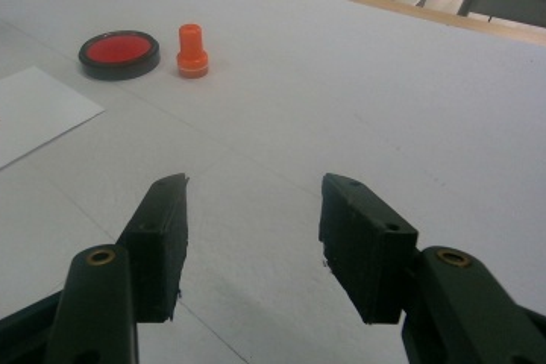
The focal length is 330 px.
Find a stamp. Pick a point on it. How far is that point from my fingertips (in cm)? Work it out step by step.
Where the fingertips would meet: at (251, 200), depth: about 11.2 cm
Stamp: at (190, 52), depth: about 26.5 cm
Forward = object depth - fingertip depth = 26.5 - 11.2 = 15.3 cm
Right of the fingertips: about -3.7 cm
Down from the fingertips: about -11.1 cm
Distance = sqrt(forward^2 + right^2 + down^2) = sqrt(15.3^2 + (-3.7)^2 + (-11.1)^2) = 19.3 cm
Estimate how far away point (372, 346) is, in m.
0.134
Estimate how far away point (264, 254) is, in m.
0.163
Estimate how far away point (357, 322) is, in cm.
14.0
